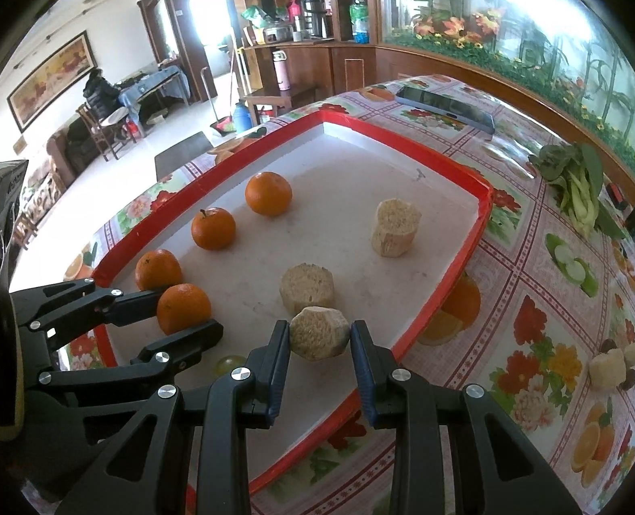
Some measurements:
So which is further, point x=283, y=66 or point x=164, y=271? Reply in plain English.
Point x=283, y=66, I'd say.
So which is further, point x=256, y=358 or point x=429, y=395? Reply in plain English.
Point x=256, y=358, I'd say.
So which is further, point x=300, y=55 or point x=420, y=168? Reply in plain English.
Point x=300, y=55, I'd say.
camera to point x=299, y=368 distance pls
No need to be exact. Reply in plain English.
About 0.13 meters.
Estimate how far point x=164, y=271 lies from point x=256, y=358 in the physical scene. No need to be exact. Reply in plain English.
They're about 0.10 meters apart.
